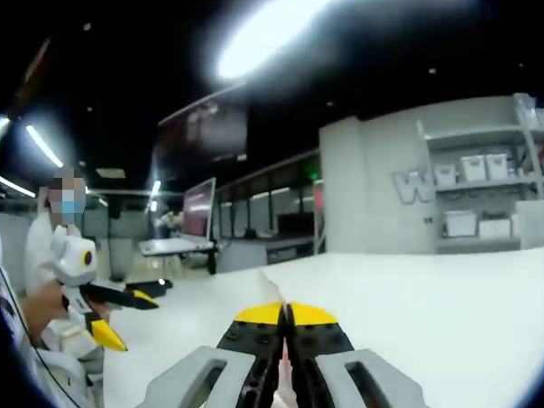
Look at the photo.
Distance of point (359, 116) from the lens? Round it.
Approximately 2.7 m.
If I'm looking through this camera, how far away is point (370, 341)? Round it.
Roughly 0.2 m.
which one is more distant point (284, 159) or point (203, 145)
That's point (284, 159).
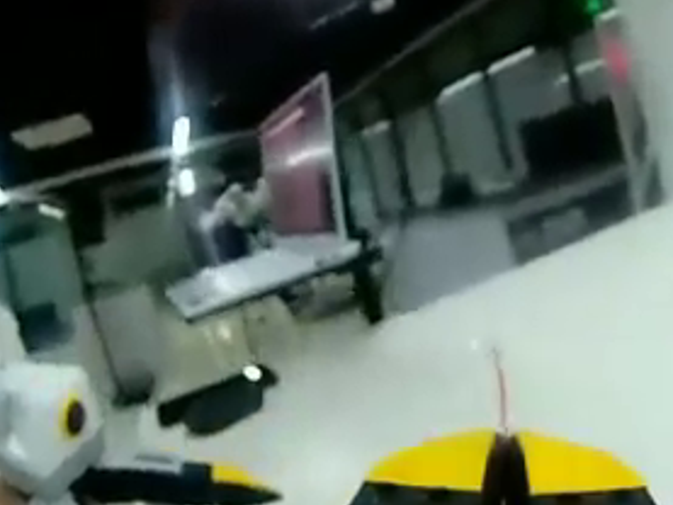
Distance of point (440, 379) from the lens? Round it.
Approximately 0.5 m.
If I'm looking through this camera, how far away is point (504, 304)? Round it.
Roughly 0.7 m.
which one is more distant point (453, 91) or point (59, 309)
That's point (453, 91).
